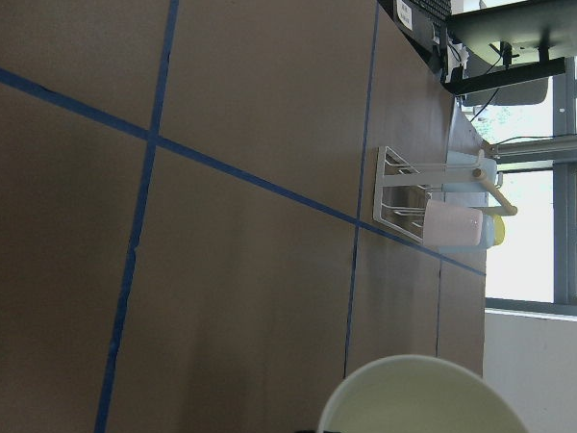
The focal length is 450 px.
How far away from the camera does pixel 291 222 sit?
0.58 metres

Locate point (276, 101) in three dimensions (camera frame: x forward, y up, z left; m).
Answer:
(0.556, 0.143, 0.015)

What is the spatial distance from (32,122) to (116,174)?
0.08m

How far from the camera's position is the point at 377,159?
773mm

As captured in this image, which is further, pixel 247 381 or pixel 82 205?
pixel 247 381

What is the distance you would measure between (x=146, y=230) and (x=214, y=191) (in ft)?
0.30

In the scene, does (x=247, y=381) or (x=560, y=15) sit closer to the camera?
(x=247, y=381)

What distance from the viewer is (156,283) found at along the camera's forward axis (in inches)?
16.12

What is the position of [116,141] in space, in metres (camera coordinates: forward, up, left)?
(0.381, 0.064, 0.146)

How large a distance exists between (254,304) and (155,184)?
0.615 ft

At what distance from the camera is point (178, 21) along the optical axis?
0.44 meters

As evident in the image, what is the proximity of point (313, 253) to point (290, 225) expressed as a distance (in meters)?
0.07

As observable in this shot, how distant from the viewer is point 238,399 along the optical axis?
0.49 meters

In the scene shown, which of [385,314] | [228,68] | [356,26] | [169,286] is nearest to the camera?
[169,286]

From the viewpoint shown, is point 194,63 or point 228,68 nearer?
point 194,63

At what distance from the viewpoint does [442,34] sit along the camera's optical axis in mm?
1224

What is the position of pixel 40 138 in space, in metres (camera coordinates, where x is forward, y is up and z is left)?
(0.332, 0.058, 0.184)

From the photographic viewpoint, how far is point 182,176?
0.43 meters

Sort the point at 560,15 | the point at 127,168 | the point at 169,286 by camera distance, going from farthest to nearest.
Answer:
the point at 560,15 > the point at 169,286 > the point at 127,168

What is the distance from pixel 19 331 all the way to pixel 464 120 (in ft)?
3.76

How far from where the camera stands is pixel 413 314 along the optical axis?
0.89m

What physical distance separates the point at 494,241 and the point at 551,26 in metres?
0.56

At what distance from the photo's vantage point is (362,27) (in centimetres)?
73.8
